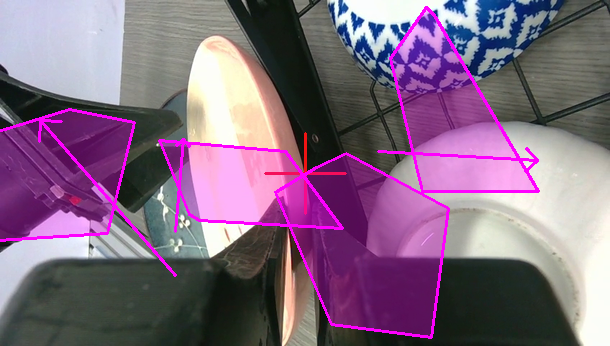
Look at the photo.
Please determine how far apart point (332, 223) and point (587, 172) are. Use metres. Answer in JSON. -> {"result_m": 0.088}
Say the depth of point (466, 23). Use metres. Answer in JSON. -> {"result_m": 0.124}
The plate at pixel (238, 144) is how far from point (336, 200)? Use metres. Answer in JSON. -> {"result_m": 0.081}
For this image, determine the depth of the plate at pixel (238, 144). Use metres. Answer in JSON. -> {"result_m": 0.214}
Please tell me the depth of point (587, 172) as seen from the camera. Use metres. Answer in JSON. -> {"result_m": 0.104}
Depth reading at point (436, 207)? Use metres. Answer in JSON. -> {"result_m": 0.115}
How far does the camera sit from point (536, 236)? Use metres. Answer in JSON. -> {"result_m": 0.094}
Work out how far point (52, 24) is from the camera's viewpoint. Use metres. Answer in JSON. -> {"result_m": 0.423}
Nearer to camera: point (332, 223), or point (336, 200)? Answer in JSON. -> {"result": "point (332, 223)"}
